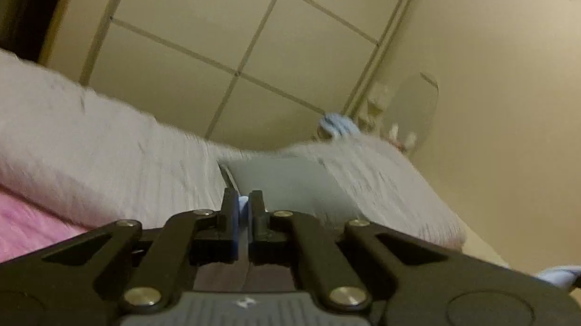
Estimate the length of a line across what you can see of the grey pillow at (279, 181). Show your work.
Real size ~ 47.9 cm
Opposite edges: (220, 166), (354, 202)
Apparent size = sqrt((354 - 220)**2 + (202 - 166)**2) = 139 px
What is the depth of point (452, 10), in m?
1.939
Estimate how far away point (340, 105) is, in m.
2.590
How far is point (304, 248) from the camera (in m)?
0.084
